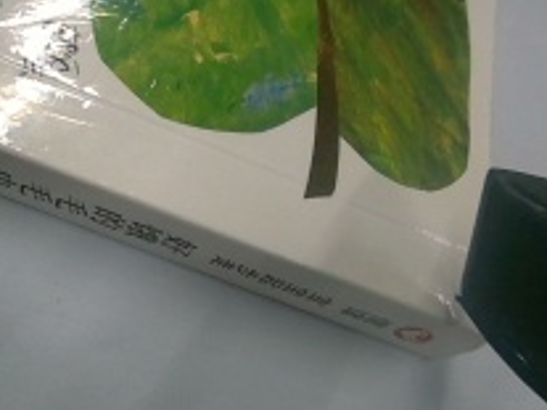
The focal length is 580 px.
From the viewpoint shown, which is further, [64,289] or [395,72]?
[395,72]

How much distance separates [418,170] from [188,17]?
0.169 feet

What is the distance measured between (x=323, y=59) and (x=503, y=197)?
0.051 metres

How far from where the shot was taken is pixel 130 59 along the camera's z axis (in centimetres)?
9.5

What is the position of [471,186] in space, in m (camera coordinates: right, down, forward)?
(0.036, -0.003, 0.114)

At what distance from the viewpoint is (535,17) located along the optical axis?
0.184 meters

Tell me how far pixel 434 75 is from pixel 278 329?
2.43 inches

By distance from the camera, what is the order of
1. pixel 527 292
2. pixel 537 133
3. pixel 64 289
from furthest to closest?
pixel 537 133
pixel 64 289
pixel 527 292

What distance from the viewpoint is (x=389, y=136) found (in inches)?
4.59

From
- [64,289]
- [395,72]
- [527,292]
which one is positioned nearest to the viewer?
[527,292]

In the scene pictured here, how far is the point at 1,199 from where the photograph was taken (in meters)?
0.098

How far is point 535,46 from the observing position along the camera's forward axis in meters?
0.178

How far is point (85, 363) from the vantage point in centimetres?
9.3

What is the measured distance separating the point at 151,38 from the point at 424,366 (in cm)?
8.1

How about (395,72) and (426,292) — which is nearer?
(426,292)

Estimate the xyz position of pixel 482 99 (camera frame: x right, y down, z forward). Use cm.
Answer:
(4.1, -2.2, 12.6)

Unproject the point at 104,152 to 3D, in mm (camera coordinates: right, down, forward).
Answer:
(-28, -9, 92)

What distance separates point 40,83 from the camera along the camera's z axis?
0.284 feet

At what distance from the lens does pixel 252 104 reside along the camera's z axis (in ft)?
0.330

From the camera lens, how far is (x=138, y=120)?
95 millimetres

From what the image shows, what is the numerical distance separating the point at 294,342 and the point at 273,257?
20 mm

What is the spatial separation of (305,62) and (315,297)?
4.6 cm

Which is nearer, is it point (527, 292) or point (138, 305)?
point (527, 292)
